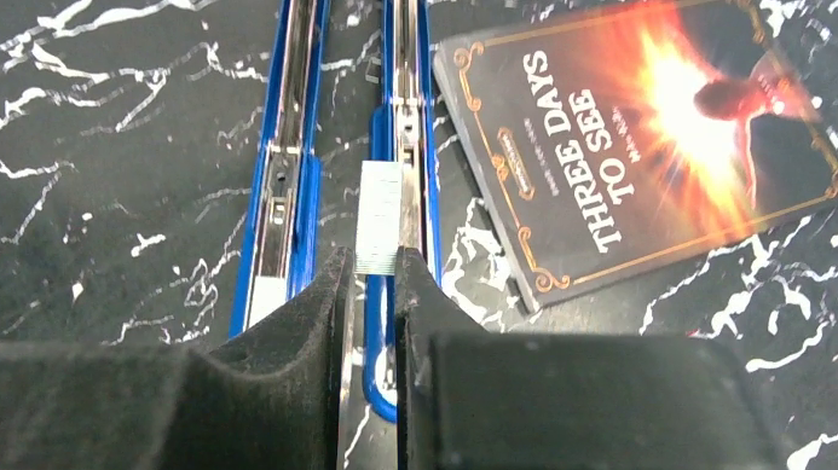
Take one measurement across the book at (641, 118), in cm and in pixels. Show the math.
Physical size ≈ 14.5 cm
Endpoints: (603, 7), (689, 257)
Size in the image = √((689 − 603)² + (257 − 7)²) = 264 px
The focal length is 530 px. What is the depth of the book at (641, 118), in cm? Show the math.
Depth = focal length × physical size / size in the image = 530 × 14.5 / 264 = 29.1 cm
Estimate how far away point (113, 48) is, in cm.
27.6
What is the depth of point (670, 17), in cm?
30.4
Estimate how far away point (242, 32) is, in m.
0.289
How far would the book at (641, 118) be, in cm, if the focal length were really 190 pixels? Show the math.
Depth = focal length × physical size / size in the image = 190 × 14.5 / 264 = 10.4 cm
